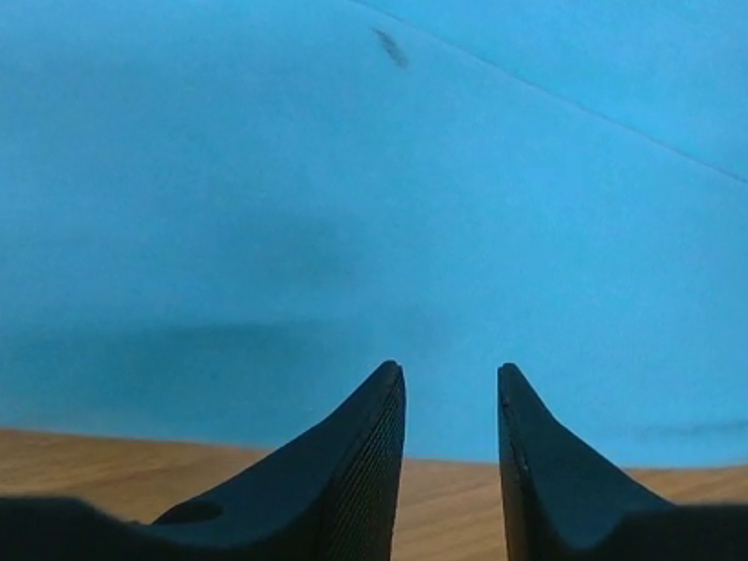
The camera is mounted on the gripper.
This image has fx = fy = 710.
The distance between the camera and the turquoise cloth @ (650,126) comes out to 22.2 cm.
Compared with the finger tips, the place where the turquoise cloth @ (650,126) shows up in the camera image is higher.
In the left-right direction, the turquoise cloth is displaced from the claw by 6.1 cm to the right.
